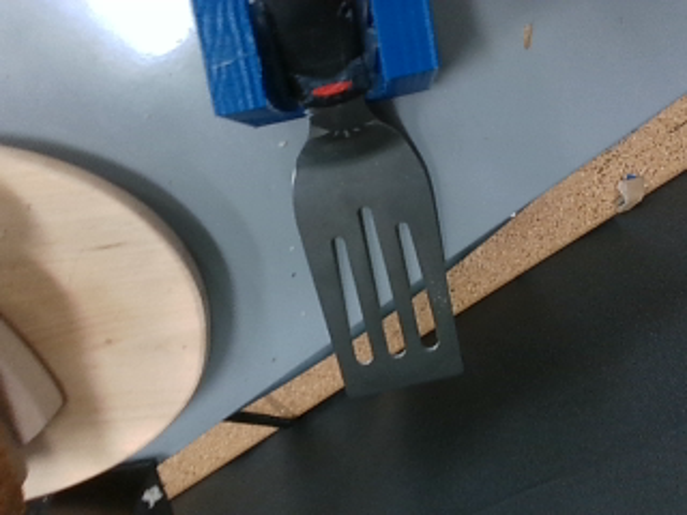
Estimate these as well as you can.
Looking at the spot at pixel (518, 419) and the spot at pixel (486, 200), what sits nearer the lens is the spot at pixel (486, 200).
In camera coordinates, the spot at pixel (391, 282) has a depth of eight inches.
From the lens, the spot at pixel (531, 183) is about eight inches away.
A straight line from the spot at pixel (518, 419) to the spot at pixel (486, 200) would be eight inches long.
